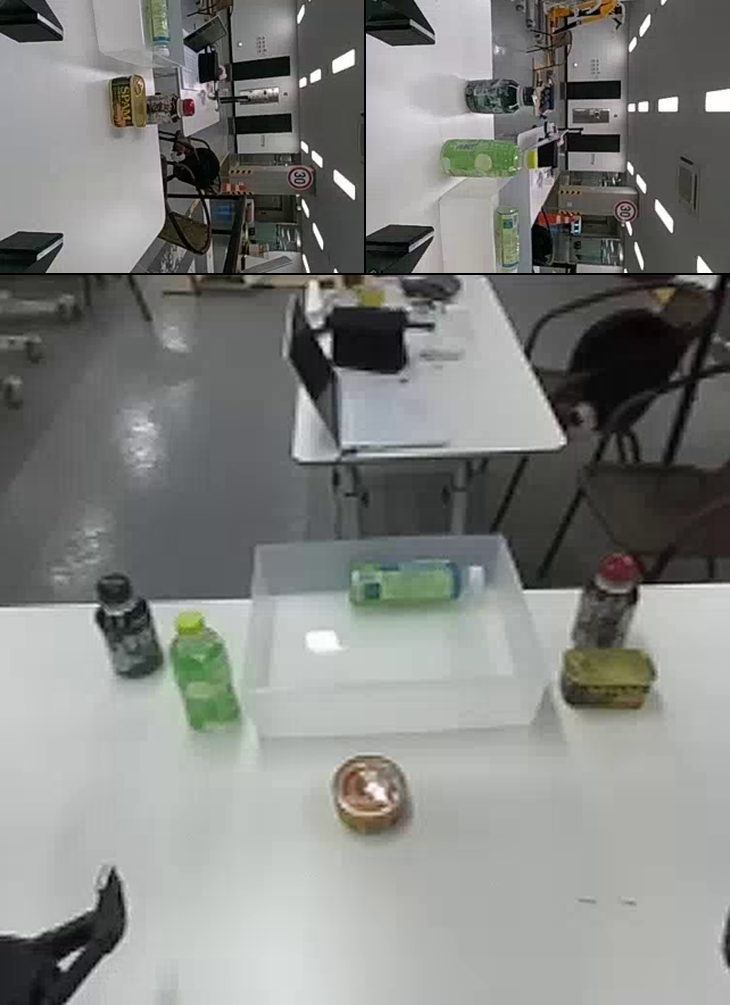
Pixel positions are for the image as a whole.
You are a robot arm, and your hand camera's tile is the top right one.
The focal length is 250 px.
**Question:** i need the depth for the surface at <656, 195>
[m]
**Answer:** About 5.985 m.

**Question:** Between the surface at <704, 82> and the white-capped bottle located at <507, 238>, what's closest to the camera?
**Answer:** The white-capped bottle located at <507, 238>.

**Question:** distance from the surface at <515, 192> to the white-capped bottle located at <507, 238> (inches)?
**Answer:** About 4.4 in.

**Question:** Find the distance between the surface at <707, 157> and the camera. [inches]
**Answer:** About 134.3 in.

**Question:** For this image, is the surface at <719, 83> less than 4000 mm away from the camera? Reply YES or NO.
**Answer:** YES.

